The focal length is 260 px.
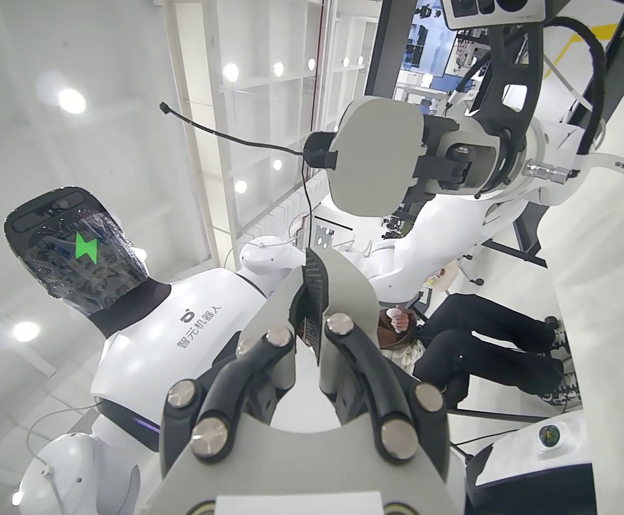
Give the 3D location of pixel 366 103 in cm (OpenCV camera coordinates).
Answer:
(2.6, -7.6, 12.2)

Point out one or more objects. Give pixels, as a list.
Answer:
- tie [237, 139]

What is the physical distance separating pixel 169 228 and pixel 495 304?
11.329 ft

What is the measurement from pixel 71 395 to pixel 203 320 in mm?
3928

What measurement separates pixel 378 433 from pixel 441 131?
0.153m

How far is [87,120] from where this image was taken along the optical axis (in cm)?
213.2

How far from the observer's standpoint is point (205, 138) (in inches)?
110.82

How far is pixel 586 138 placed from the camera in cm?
17.2

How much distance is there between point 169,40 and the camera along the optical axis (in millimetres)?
2222

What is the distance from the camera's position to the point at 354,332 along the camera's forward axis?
3.14 inches

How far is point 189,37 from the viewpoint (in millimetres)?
2245

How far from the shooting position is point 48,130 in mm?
1932

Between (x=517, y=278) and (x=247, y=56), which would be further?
(x=247, y=56)

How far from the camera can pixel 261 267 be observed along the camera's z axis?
1.747ft

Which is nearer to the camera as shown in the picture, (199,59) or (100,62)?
(100,62)

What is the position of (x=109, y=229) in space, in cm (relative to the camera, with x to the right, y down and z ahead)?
(-35.4, -4.7, 43.8)

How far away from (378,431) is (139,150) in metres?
3.351

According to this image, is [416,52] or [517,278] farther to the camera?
[416,52]
